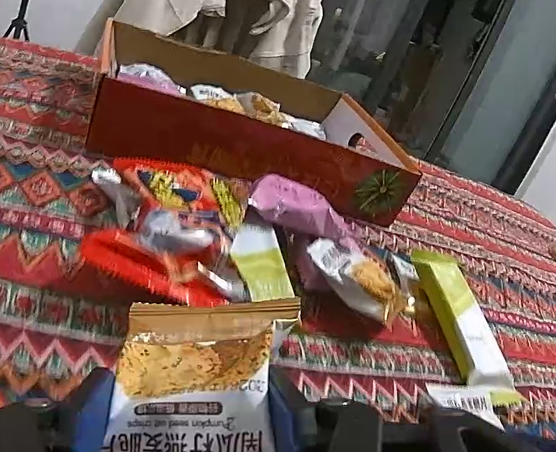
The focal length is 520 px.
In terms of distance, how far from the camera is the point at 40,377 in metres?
0.218

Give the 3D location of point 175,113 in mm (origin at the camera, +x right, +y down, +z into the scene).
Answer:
(-83, -94, 418)

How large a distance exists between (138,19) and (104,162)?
912 millimetres

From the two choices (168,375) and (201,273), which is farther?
(201,273)

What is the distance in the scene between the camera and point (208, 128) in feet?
1.423

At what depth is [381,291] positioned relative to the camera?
0.354 m

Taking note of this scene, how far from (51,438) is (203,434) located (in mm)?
41

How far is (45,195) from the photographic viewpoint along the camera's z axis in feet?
1.114

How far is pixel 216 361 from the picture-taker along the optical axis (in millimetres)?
131

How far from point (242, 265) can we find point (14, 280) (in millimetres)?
142

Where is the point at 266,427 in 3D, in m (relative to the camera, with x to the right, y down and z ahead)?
(-0.002, 0.049, 0.120)

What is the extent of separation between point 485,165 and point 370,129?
8.011 feet

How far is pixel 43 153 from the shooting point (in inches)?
15.15

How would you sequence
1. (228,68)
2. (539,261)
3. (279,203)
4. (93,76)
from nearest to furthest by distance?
(279,203), (93,76), (228,68), (539,261)

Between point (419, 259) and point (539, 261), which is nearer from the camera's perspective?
point (419, 259)

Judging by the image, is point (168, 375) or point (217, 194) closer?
point (168, 375)

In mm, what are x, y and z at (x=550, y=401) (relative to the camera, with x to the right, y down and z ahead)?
(254, 152, 408)

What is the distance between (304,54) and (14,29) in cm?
102.5

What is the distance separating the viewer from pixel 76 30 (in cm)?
169.4

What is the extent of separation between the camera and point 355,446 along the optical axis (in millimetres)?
85

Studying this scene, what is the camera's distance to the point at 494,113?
261.2 cm

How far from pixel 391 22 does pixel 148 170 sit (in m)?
2.247

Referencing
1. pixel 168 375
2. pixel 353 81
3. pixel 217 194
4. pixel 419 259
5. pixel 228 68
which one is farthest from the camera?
pixel 353 81
